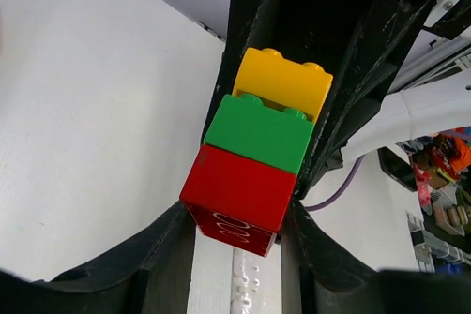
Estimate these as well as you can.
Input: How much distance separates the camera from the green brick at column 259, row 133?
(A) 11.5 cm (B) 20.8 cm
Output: A
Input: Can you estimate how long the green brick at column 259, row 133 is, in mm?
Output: 31 mm
